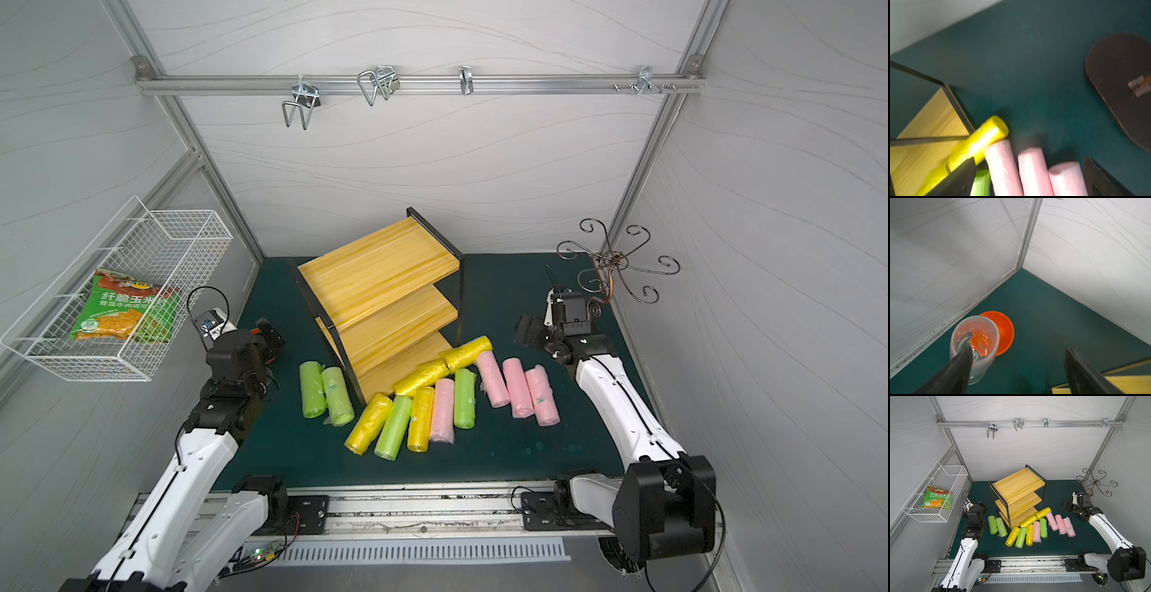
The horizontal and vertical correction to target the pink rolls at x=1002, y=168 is 5 cm left and 13 cm down.
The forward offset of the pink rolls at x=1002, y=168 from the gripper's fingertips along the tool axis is 8 cm.
